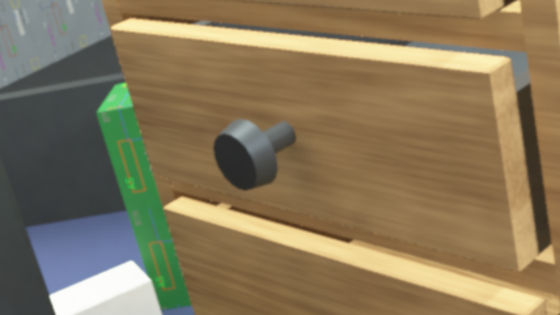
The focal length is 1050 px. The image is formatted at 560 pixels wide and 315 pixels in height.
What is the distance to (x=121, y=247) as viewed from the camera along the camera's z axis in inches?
44.10

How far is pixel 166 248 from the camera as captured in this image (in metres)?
0.951

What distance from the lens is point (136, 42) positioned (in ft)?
1.529

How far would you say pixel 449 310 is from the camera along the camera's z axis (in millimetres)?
388

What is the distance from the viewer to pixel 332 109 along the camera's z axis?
0.387 m

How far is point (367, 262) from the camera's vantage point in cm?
41.7

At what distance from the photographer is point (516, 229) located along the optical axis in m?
0.347

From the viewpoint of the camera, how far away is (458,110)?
34.1 cm

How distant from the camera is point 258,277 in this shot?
18.75 inches
